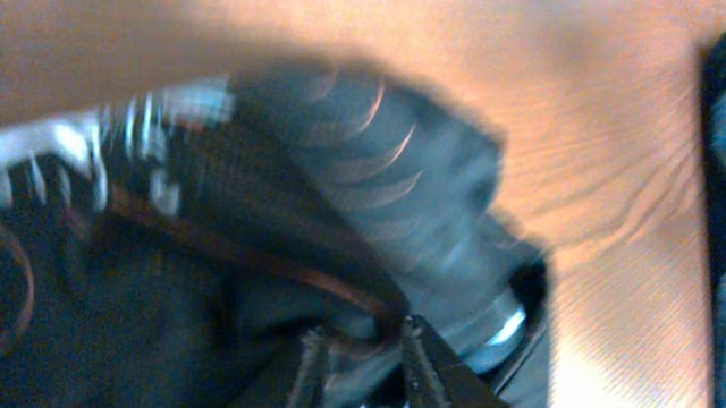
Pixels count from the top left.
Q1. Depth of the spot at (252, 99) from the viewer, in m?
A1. Approximately 0.126 metres

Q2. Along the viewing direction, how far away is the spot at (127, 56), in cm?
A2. Approximately 12.2 centimetres

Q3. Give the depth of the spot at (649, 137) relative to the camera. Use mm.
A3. Approximately 331 millimetres

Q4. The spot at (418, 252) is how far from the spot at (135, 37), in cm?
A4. Approximately 12.2 centimetres

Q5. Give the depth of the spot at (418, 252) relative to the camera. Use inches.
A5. Approximately 5.1 inches

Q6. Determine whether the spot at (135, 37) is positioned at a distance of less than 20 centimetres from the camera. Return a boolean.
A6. True

